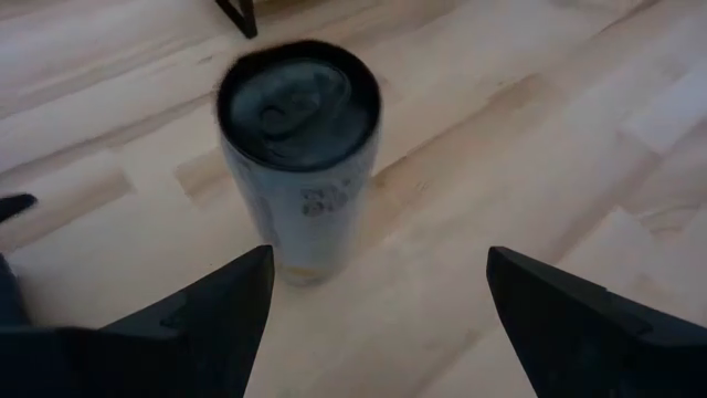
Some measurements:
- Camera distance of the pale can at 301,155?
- Looks like 0.115 m.
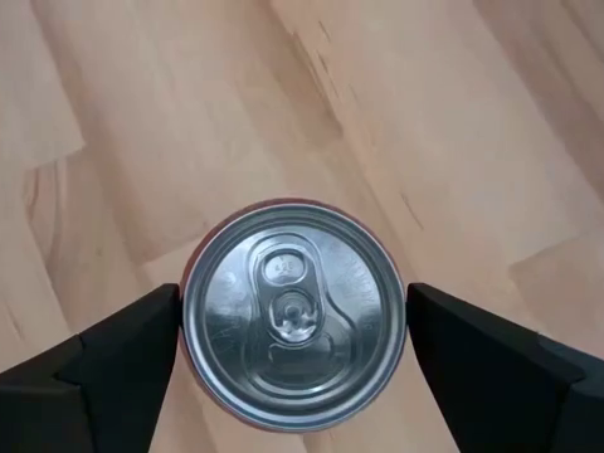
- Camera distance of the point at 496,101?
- Looks like 0.249 m.
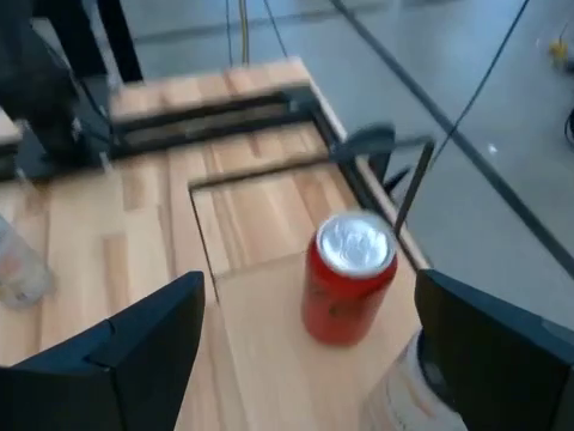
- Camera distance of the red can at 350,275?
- Looks like 0.262 m.
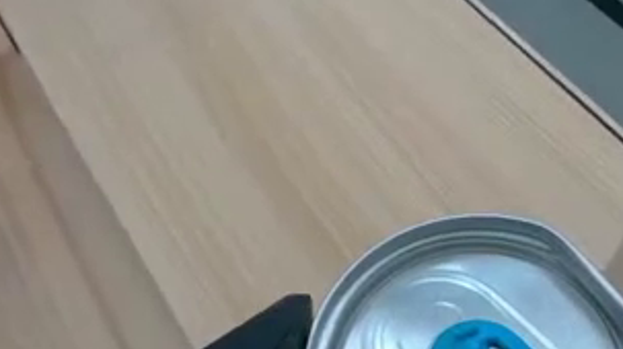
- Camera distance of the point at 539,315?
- Looks like 0.093 m.
